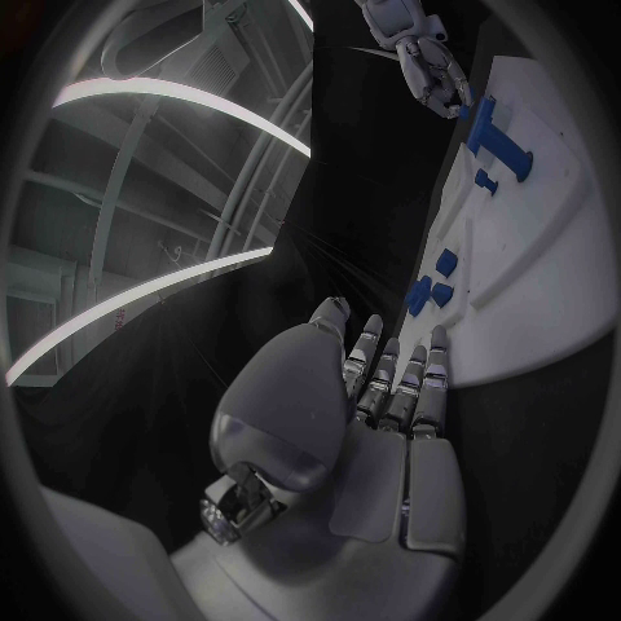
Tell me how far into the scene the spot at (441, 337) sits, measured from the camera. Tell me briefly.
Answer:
It's about 106 millimetres away.
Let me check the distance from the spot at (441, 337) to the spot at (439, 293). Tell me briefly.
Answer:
33 millimetres or so.
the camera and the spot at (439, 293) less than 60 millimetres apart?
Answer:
nope
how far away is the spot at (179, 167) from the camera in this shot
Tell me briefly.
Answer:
About 1506 millimetres from the camera.
